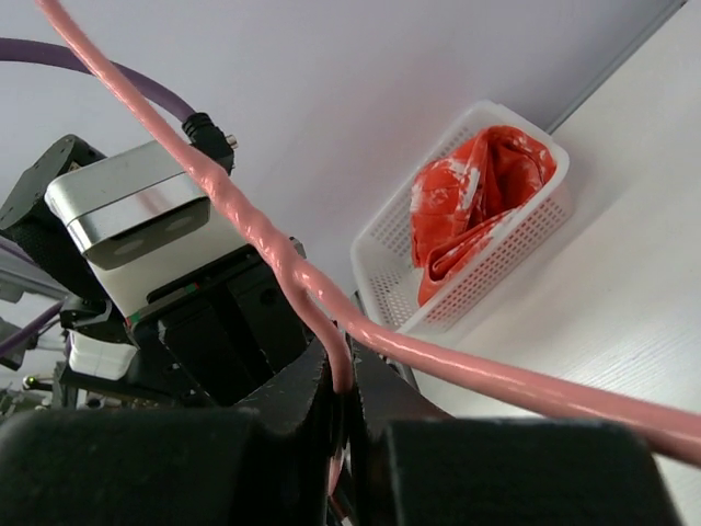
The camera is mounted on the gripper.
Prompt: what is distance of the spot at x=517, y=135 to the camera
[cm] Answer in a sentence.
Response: The spot at x=517, y=135 lies at roughly 54.6 centimetres from the camera.

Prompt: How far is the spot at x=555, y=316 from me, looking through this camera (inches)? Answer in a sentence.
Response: From the lens, the spot at x=555, y=316 is about 21.4 inches away.

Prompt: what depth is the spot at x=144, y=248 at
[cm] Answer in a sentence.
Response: The depth of the spot at x=144, y=248 is 15.4 centimetres.

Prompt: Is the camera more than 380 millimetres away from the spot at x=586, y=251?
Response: Yes.

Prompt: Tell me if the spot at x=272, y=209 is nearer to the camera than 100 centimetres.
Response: Yes.

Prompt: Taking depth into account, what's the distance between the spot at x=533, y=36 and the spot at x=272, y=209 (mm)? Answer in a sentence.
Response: Measured point to point, the spot at x=533, y=36 and the spot at x=272, y=209 are 494 millimetres apart.

